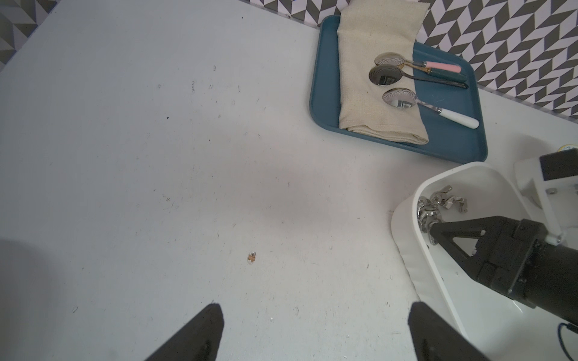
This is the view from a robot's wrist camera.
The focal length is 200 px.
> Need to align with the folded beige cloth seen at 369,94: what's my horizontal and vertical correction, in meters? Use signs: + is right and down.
[0.112, -0.067]
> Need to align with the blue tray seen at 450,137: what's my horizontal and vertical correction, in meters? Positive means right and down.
[0.265, -0.001]
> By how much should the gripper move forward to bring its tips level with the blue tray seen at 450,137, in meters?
0.289
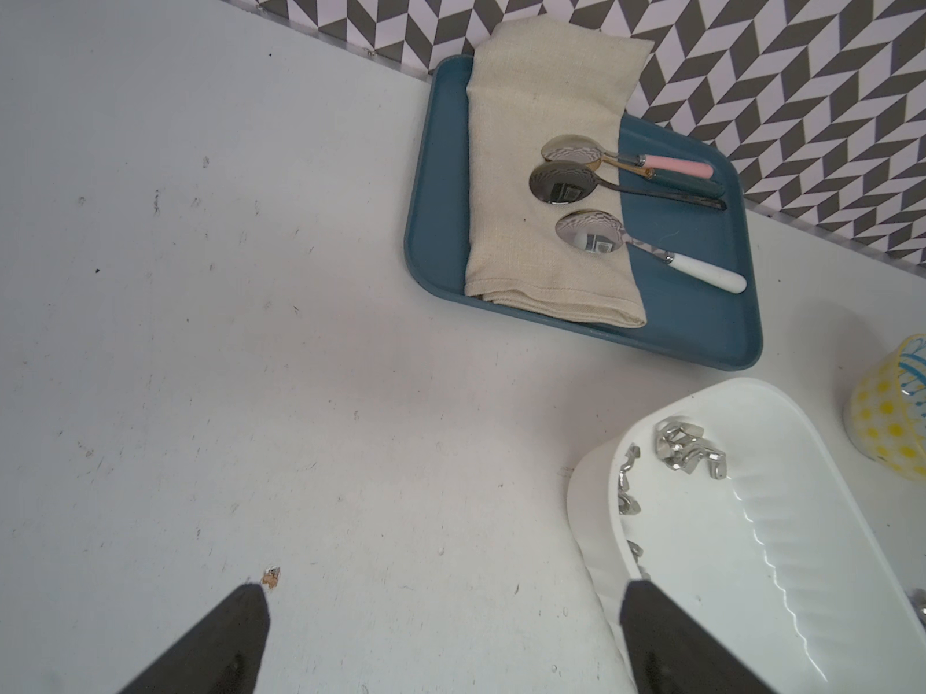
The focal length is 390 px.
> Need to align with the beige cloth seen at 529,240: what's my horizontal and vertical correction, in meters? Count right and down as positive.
[0.090, -0.031]
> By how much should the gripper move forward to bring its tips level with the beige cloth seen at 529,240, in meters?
0.238
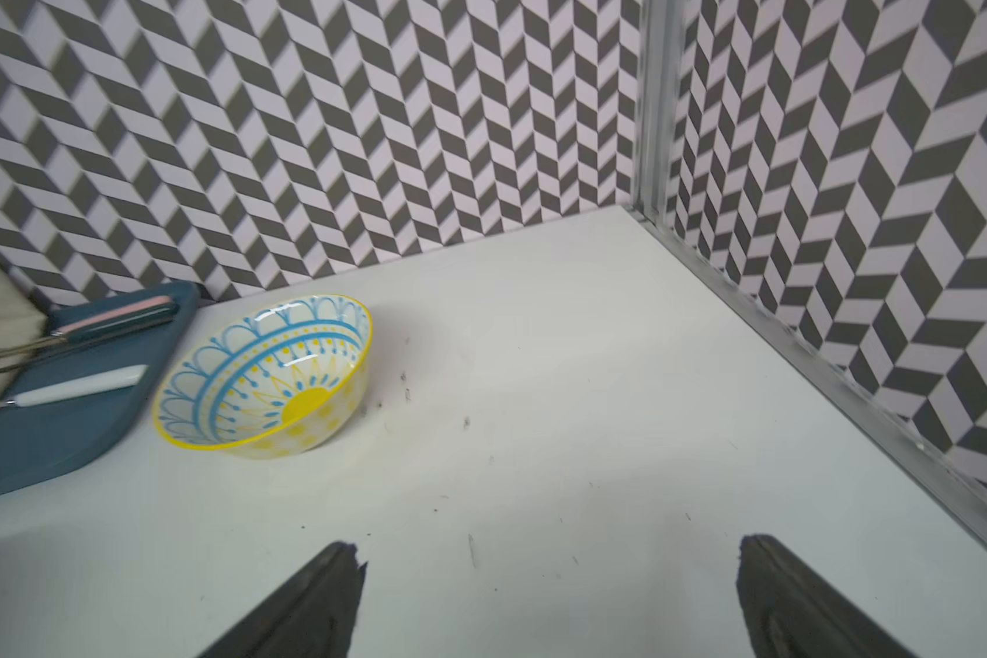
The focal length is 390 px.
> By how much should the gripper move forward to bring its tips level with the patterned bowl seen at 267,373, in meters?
0.176
